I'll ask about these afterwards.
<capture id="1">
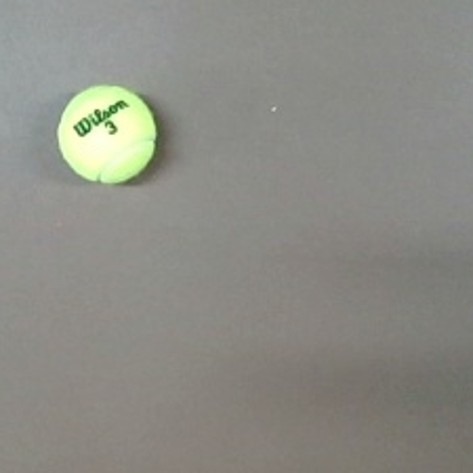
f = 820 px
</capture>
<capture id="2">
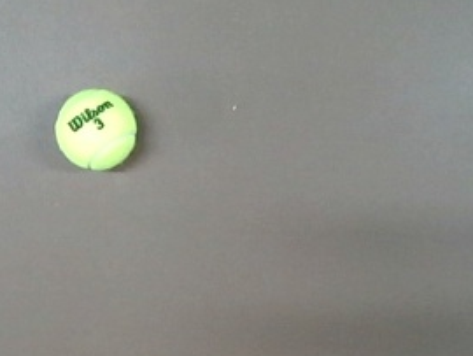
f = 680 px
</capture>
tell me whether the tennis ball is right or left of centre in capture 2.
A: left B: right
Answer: A
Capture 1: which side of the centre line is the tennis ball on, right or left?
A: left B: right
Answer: A
